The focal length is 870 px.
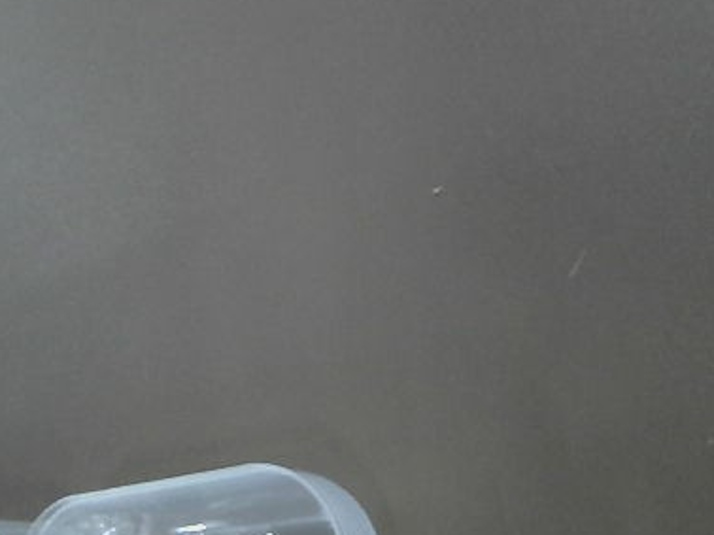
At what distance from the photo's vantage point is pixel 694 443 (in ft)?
0.56

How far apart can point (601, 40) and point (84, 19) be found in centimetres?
19.3

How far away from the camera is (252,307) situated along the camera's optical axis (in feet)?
0.79

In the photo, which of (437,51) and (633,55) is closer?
(633,55)

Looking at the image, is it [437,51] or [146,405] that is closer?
[437,51]

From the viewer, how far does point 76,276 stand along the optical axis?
0.28 meters

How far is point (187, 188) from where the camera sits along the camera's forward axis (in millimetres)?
264

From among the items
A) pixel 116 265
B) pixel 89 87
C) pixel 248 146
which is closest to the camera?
pixel 248 146

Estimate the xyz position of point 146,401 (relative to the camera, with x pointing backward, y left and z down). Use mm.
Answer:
(-255, 63, 40)

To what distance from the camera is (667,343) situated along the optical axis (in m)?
0.18

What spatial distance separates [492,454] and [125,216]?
14.6 cm

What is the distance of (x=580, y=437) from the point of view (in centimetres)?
18.3

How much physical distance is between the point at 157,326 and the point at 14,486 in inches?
3.15

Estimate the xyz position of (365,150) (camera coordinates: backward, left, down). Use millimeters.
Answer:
(-230, -2, -30)

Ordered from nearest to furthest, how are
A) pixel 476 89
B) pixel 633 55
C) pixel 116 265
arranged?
pixel 633 55 < pixel 476 89 < pixel 116 265

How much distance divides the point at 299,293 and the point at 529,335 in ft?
0.21

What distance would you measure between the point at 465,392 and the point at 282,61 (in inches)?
4.44

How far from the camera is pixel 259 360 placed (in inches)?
9.23

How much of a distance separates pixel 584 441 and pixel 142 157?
16.7 cm

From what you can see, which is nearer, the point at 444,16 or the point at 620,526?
the point at 620,526

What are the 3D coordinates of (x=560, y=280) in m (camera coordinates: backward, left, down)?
(-0.192, -0.044, 0.003)

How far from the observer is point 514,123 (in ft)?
0.68

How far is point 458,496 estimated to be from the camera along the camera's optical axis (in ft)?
0.64
